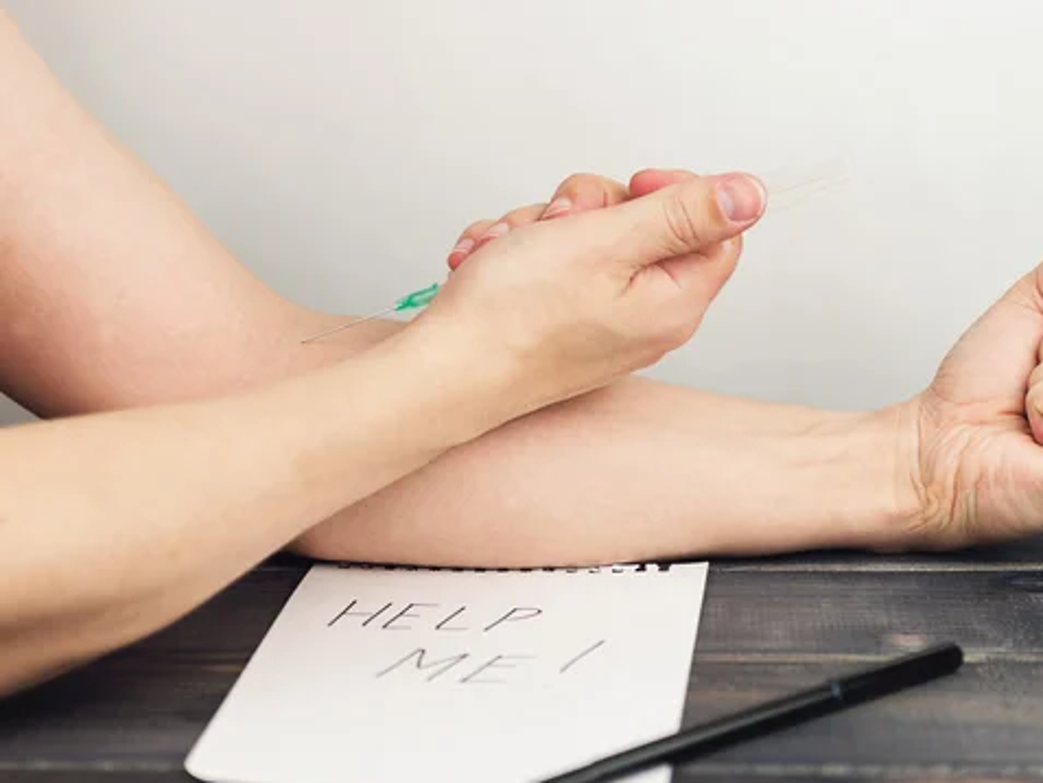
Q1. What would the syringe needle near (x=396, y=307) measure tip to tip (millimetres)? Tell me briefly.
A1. I'd put the syringe needle near (x=396, y=307) at 46 mm.

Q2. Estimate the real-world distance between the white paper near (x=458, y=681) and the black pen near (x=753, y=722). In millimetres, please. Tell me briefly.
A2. Roughly 87 mm.

